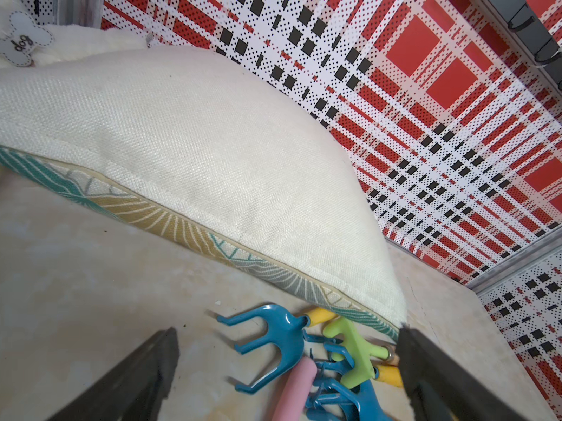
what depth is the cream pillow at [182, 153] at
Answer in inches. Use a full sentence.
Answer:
Seen from the camera, the cream pillow at [182, 153] lies at a depth of 7.4 inches.
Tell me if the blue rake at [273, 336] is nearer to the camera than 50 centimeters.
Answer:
yes
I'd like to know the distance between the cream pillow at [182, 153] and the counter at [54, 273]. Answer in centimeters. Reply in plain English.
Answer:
Straight-line distance, the cream pillow at [182, 153] to the counter at [54, 273]: 15.7 centimeters.
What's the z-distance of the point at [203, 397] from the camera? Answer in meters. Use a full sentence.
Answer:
The point at [203, 397] has a depth from the camera of 0.211 meters.
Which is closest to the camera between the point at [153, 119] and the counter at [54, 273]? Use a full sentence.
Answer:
Between the point at [153, 119] and the counter at [54, 273], the one that comes first in depth is the point at [153, 119].
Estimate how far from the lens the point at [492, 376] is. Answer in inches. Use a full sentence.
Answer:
The point at [492, 376] is at a depth of 19.1 inches.
